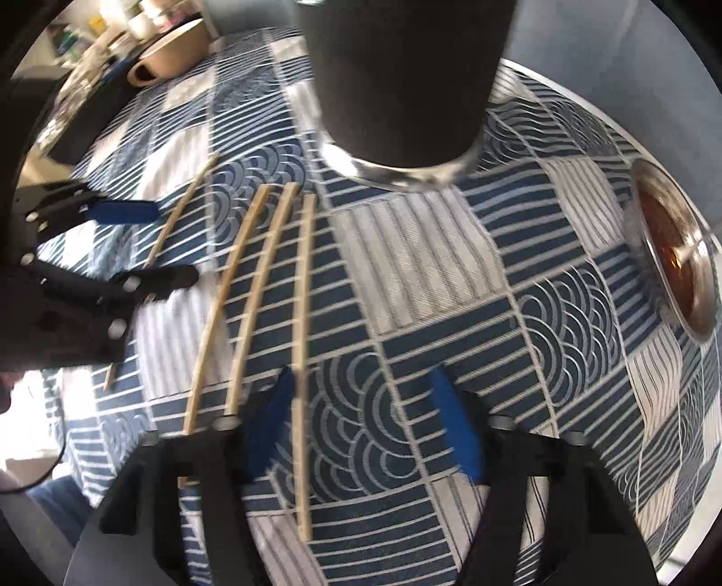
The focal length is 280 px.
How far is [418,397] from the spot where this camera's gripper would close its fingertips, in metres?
0.03

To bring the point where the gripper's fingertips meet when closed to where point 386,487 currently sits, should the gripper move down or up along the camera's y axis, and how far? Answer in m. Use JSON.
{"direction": "down", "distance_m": 0.053}

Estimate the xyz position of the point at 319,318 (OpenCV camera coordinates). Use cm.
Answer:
(-2.0, 0.9, 13.2)

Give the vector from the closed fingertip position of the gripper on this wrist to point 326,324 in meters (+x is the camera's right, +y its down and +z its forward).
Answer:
(-0.017, -0.024, 0.002)

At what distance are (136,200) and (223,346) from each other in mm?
118

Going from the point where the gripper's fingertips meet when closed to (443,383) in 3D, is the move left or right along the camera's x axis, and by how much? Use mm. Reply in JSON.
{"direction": "right", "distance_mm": 33}

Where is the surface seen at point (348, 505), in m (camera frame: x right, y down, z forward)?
(-0.006, 0.100, 0.108)

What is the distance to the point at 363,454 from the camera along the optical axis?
0.11 m

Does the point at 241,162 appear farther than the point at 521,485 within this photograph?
Yes

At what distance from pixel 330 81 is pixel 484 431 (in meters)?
0.15

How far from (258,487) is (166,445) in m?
0.07

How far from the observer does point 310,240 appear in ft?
0.47

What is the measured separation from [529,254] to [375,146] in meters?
0.10

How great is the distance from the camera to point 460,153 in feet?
0.44

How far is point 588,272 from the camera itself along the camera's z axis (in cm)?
12.7

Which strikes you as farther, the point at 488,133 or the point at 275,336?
the point at 488,133

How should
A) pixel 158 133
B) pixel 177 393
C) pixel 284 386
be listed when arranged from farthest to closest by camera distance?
pixel 158 133 → pixel 177 393 → pixel 284 386

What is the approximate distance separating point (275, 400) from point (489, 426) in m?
0.07

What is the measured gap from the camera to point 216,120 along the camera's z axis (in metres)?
0.18

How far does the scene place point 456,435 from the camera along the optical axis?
0.08 metres

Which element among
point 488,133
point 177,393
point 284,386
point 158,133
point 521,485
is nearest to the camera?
point 521,485

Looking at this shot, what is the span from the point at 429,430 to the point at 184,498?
151mm

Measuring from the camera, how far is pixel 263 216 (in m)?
0.15

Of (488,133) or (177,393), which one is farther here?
(488,133)

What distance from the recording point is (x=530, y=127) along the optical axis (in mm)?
157

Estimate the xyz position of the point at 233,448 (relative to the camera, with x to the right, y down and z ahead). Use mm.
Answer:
(-37, 43, 66)

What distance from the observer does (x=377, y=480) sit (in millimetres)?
111
